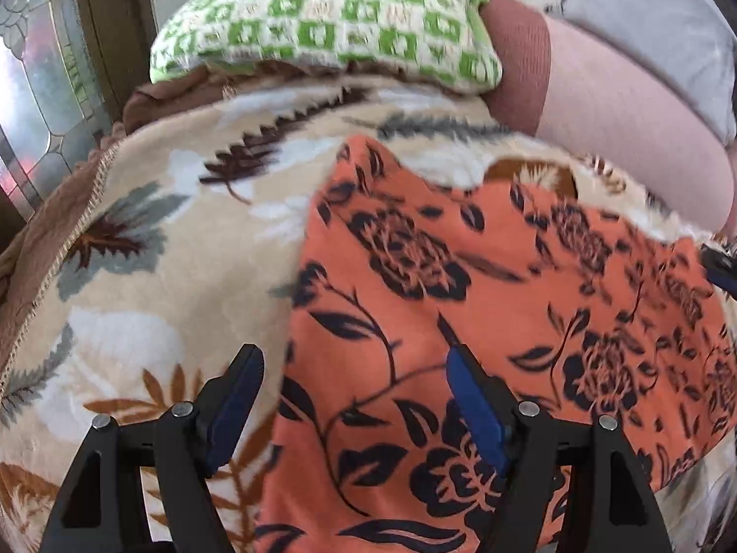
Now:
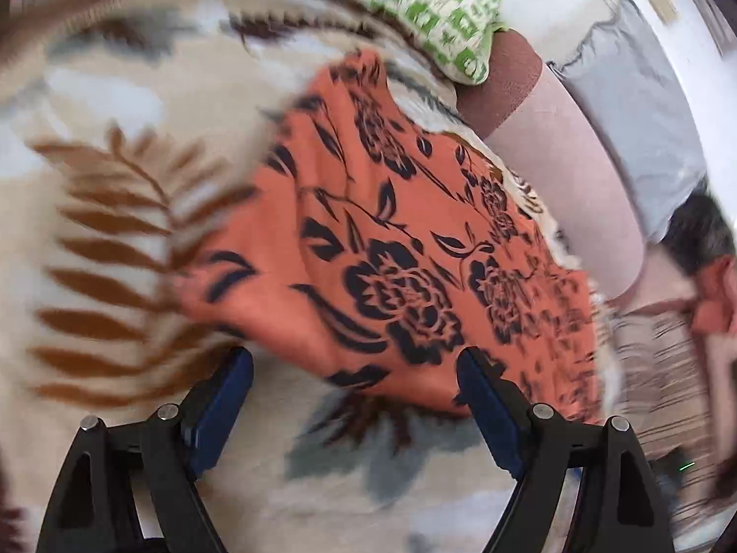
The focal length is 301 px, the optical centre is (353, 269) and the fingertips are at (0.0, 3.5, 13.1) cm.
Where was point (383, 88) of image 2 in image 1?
[396, 170]
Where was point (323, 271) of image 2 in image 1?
[381, 494]
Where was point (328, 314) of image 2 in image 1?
[400, 533]
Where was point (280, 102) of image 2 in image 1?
[288, 263]
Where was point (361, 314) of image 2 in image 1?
[436, 515]
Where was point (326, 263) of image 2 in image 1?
[382, 486]
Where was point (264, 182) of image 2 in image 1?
[283, 437]
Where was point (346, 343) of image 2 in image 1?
[421, 551]
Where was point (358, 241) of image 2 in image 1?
[426, 424]
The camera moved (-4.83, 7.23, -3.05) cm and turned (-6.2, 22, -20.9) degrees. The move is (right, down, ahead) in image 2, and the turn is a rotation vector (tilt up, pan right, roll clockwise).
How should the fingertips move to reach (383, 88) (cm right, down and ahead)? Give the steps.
In image 1: (396, 170)
Lens distortion: large, but it has little effect on this depth
With the camera's turn undone = (396, 170) rotated by (6.2, -22, 20.9) degrees = (321, 135)
Parallax in x = 321 − 383 = -62 px
Pixels from centre = 321 − 353 = -32 px
Depth = (focal length × move right − pixels from centre × move ahead) / parallax = (301 × (-4.83) − (-32) × (-3.05)) / (-62) = (-1453.83 − 97.6) / (-62) = -1551.43 / (-62) = 25.0 cm
Right of the camera ≈ 2.9 cm
Down from the camera ≈ -17.4 cm
Offset = (right, down, depth) − fingertips = (2.9, -17.4, 25.0) − (0.0, 3.5, 13.1) = (2.9, -20.9, 11.9) cm
Would the fingertips close on that exact spot? no
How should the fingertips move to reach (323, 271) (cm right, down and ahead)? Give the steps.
In image 1: (381, 494)
Lens distortion: too large to triangulate
Depth ≈ 13.0 cm
Right of the camera = (x − centre x) × depth / focal length = (323 − 353) × 13.0 / 301 = -1.3 cm
Down from the camera = (y − centre y) × depth / focal length = (271 − 269) × 13.0 / 301 = 0.1 cm
Offset = (right, down, depth) − fingertips = (-1.3, 0.1, 13.0) − (0.0, 3.5, 13.1) = (-1.3, -3.4, -0.1) cm
Would the fingertips close on that exact spot? no
